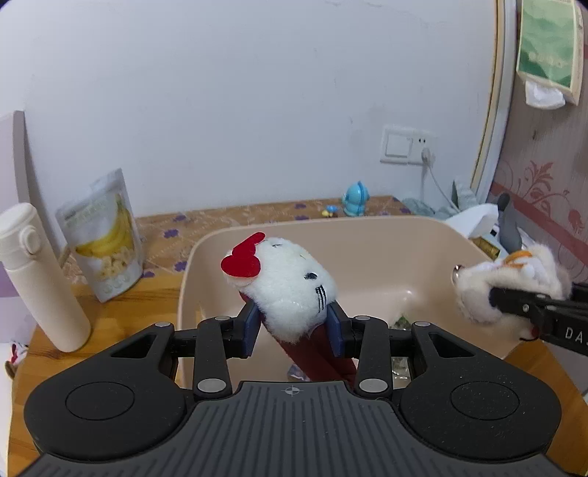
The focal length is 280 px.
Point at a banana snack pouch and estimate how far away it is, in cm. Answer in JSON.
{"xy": [103, 235], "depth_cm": 29.9}
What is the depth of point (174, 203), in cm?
52.6
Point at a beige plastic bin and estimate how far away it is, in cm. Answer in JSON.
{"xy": [368, 228], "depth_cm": 30.6}
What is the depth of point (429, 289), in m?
0.339
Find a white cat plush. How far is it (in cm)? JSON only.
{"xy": [290, 283], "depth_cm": 14.0}
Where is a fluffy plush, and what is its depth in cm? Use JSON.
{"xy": [515, 283], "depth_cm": 14.4}
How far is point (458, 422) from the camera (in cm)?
4.2
